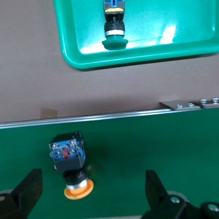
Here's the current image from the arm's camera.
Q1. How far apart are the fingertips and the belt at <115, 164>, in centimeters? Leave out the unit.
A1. 7.8

